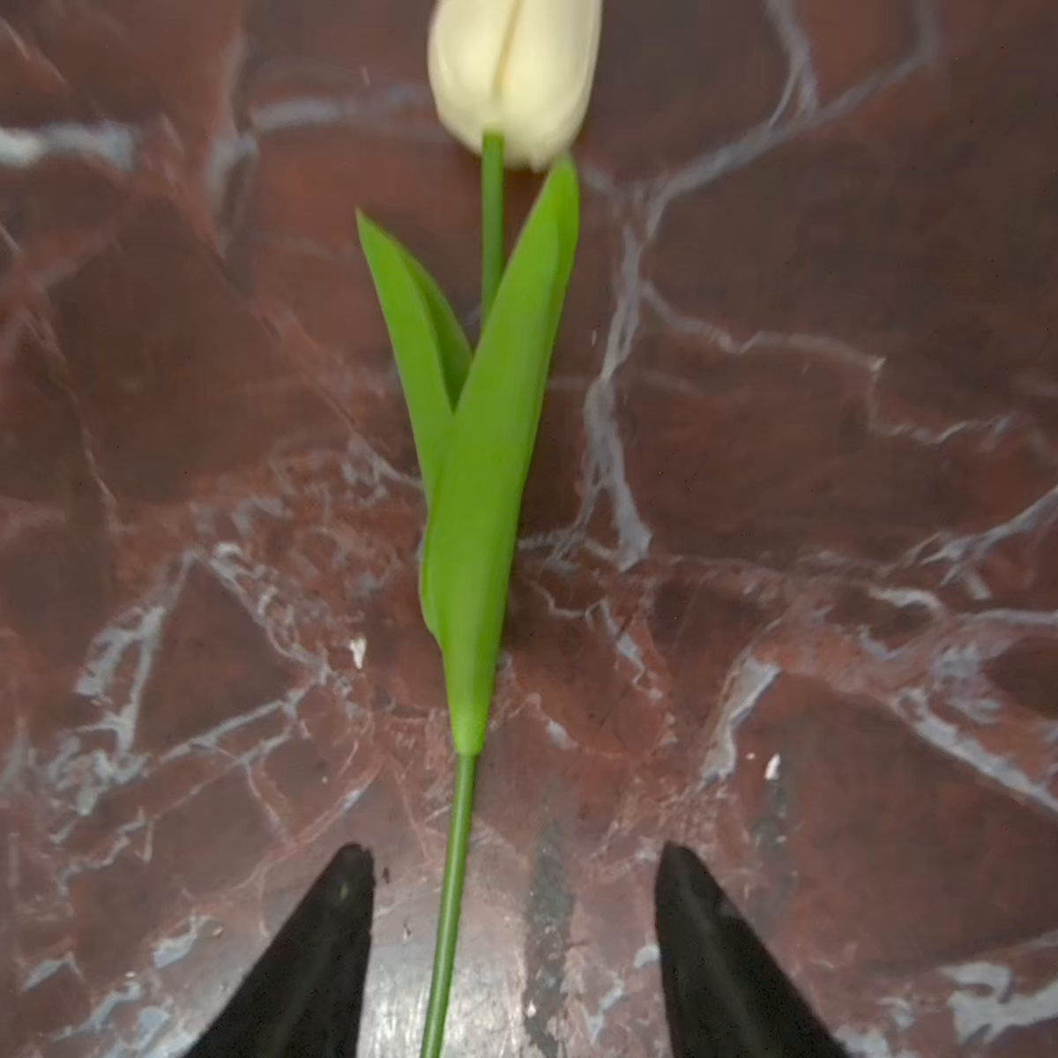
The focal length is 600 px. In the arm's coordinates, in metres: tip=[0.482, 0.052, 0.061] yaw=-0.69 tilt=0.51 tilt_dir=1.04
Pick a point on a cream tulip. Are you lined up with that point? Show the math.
Cream tulip: pixel (514, 73)
Going straight down, the gripper lands at: (519, 763)
Gap right in the image ~ 0.000 m
Gap up in the image ~ 0.144 m
Image right, in the arm's axes = (cos(yaw), sin(yaw)) = (cos(-0.69), sin(-0.69)) = (0.771, -0.637)
Image up, in the arm's axes = (-sin(yaw), cos(yaw)) = (0.637, 0.771)
Move = gap right * image right + gap up * image up = 0.000 * (0.771, -0.637) + 0.144 * (0.637, 0.771) = (0.092, 0.111) m
Goal = tip + move = (0.482, 0.052) + (0.092, 0.111) = (0.574, 0.163) m
Distance to move = sqrt(0.092**2 + 0.111**2) = 0.144 m
Lined up (within 0.02 m)? 0.144 >= 0.02, so no
